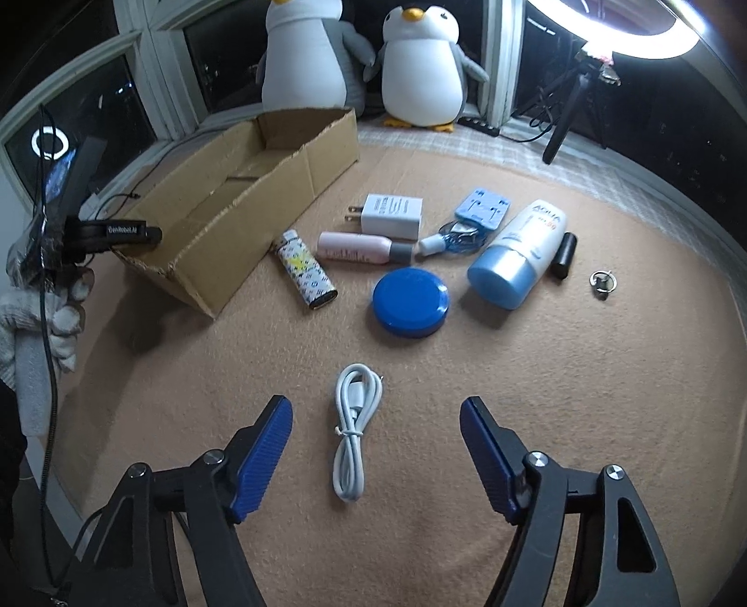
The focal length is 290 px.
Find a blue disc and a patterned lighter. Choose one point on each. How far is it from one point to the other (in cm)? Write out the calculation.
Blue disc: pixel (410, 301), depth ~ 18.2 cm
Patterned lighter: pixel (308, 271), depth ~ 20.5 cm
Difference across the image ~ 7.5 cm
Depth difference = 20.5 - 18.2 = 2.3 cm
Straight-line distance = sqrt(difference across the image**2 + depth difference**2) = sqrt(7.5**2 + 2.3**2) = 7.8 cm
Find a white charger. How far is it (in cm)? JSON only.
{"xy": [391, 216], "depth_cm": 21.2}
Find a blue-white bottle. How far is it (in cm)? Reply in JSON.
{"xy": [517, 257], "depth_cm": 17.6}
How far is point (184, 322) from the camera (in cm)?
20.4
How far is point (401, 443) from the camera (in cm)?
15.2
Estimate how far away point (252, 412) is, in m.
0.17
